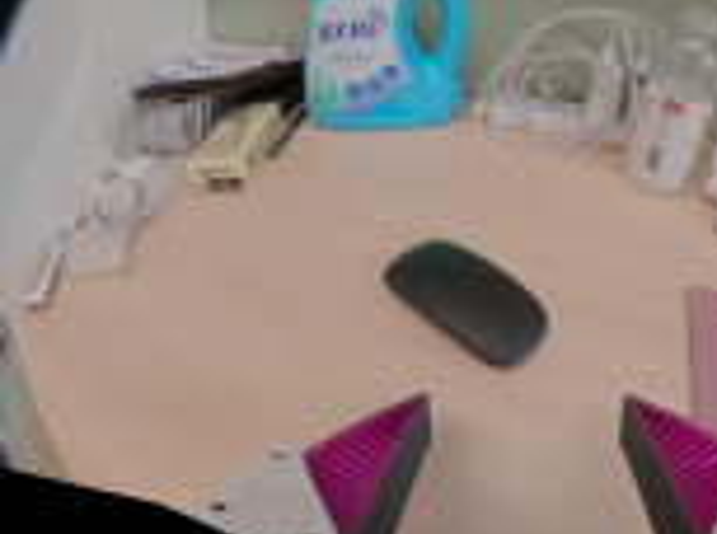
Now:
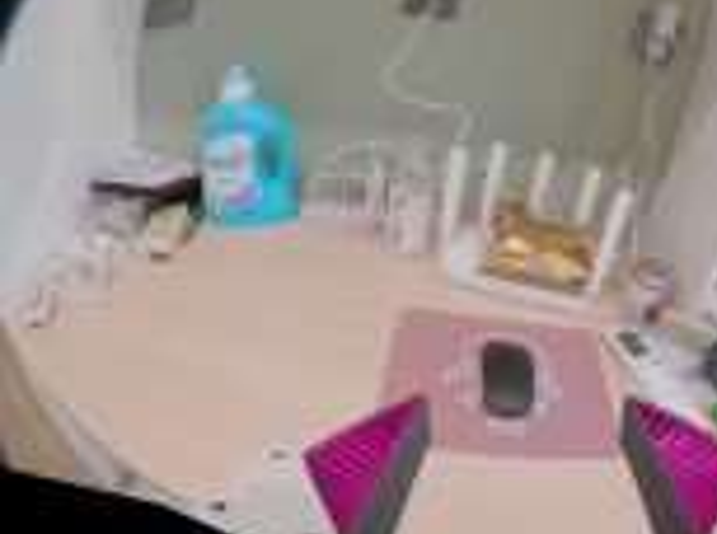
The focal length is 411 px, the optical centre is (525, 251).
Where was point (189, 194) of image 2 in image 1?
[283, 88]
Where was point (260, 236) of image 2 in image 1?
[405, 147]
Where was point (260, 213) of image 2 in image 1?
[404, 110]
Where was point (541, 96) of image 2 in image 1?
out of view
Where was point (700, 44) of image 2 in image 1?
out of view
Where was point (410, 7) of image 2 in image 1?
out of view
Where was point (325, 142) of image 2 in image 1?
[513, 13]
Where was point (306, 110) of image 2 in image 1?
out of view
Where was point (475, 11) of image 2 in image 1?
out of view
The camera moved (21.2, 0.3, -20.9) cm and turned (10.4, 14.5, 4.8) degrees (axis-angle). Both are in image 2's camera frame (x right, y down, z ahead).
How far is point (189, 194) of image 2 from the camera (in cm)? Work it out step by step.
Match in image 1: (283, 88)
Lens distortion: too large to triangulate
Depth by eye ≈ 56.7 cm
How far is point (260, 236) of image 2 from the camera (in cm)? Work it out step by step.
Match in image 1: (405, 147)
Lens distortion: too large to triangulate
Depth by eye ≈ 57.8 cm
